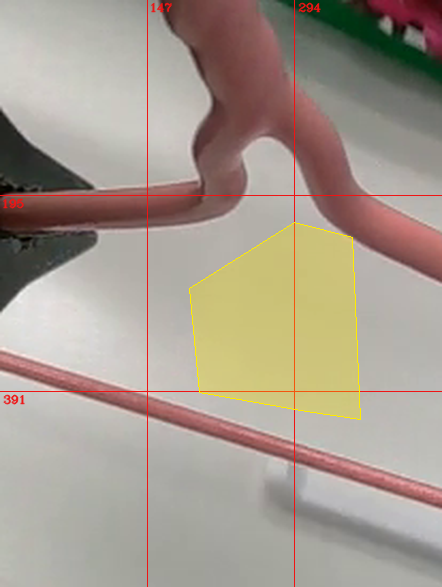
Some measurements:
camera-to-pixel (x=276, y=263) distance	597 millimetres
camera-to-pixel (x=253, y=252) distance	597 millimetres
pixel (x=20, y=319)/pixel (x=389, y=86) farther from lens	Pixel (x=389, y=86)
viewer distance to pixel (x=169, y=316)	558 millimetres
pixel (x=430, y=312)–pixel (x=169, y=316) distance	190 millimetres
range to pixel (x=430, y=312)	606 millimetres
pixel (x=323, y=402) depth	553 millimetres
